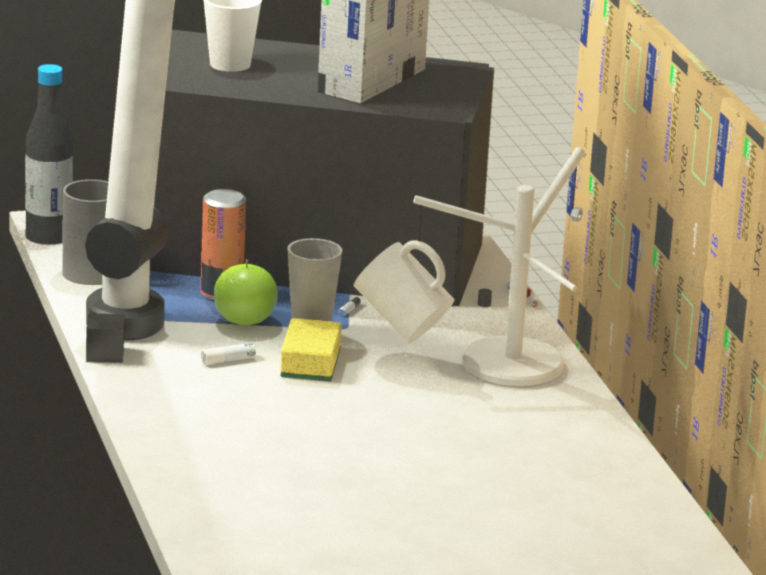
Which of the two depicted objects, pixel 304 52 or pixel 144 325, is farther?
pixel 304 52

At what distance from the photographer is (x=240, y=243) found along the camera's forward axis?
3984mm

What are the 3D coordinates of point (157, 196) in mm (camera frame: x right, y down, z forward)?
(-284, -114, 4042)

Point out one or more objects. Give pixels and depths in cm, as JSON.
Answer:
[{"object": "bottle", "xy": [47, 161], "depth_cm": 409.8}, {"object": "cap", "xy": [484, 297], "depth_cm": 403.0}]

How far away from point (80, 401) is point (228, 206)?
2.936ft

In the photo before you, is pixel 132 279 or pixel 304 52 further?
pixel 304 52

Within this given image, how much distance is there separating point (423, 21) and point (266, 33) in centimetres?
58.8

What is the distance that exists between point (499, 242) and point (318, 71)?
2509mm

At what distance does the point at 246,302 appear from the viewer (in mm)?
3908

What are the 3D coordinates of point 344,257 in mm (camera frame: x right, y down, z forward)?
(-49, -38, 4031)

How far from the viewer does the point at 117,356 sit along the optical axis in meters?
3.830

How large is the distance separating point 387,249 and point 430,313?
0.094 meters

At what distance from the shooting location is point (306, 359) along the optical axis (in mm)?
3807

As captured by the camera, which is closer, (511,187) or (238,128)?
(238,128)

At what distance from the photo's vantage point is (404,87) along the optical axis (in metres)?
4.037

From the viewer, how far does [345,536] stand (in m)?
3.468

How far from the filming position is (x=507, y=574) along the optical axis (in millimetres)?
3408

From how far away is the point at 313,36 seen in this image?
15.189 feet
